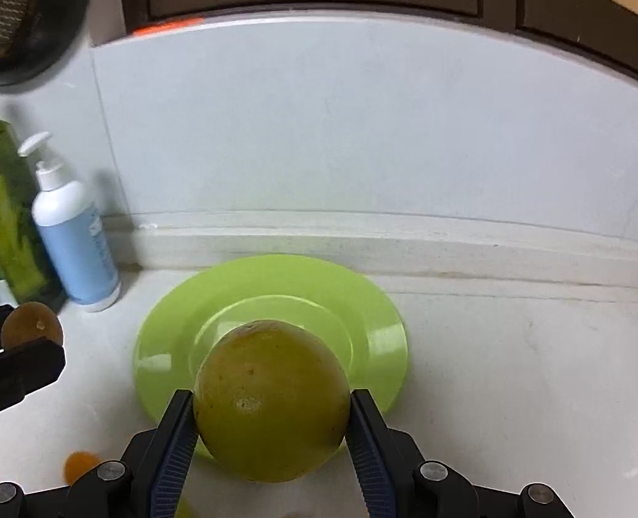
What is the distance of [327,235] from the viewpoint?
0.377 m

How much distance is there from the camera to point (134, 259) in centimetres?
39.8

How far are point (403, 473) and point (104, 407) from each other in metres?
0.271

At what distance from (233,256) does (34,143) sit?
0.230m

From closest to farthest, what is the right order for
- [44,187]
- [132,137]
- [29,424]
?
[29,424], [44,187], [132,137]

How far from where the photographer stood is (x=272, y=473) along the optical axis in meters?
0.097

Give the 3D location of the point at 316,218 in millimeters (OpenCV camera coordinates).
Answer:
(-2, -41, 381)

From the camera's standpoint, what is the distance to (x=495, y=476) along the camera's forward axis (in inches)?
8.58

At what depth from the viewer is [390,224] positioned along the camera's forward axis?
1.245ft

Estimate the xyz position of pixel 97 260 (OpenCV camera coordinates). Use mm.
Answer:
(-208, -2, 319)

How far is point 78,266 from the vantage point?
305 mm

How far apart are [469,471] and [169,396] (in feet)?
0.742

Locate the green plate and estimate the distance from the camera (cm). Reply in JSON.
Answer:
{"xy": [364, 303], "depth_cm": 33.7}

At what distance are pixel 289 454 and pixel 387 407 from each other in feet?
0.553

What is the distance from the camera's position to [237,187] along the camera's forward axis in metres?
0.365

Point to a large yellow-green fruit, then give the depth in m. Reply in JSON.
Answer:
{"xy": [272, 401], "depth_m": 0.094}

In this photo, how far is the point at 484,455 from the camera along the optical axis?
0.763 ft

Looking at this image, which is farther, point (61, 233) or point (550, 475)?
point (61, 233)

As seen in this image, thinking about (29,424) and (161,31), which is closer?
(29,424)

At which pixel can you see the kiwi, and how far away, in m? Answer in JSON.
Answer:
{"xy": [31, 324], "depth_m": 0.115}
